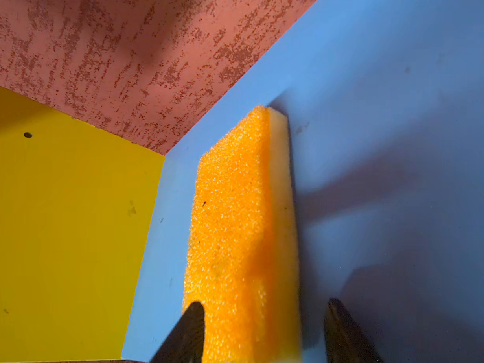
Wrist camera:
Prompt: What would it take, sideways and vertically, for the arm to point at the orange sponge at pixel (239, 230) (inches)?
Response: left 0.3, up 0.2

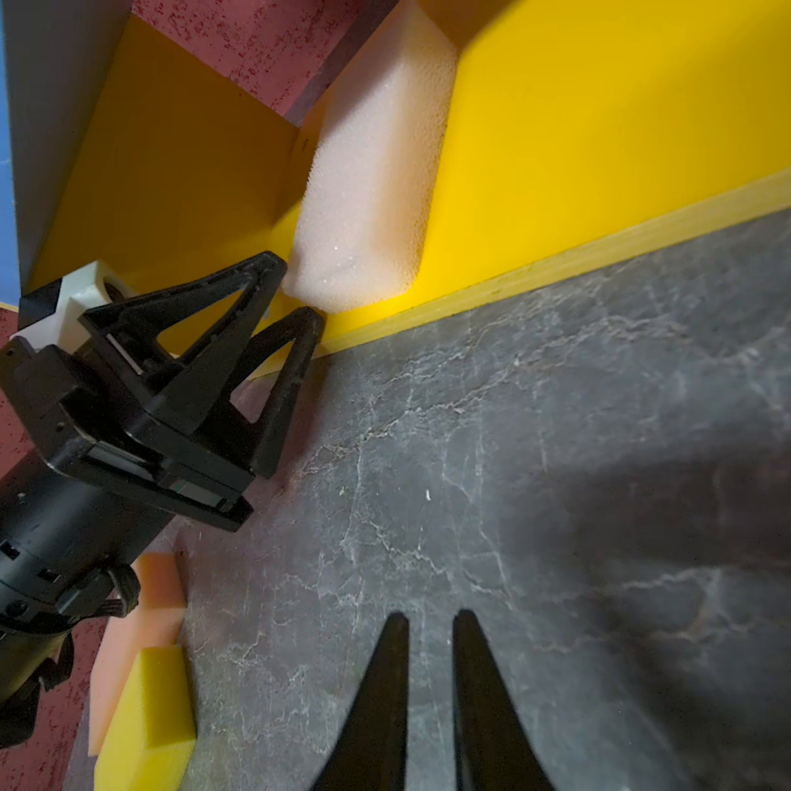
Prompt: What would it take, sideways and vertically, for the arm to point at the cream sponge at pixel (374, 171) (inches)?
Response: left 0.6, up 3.1

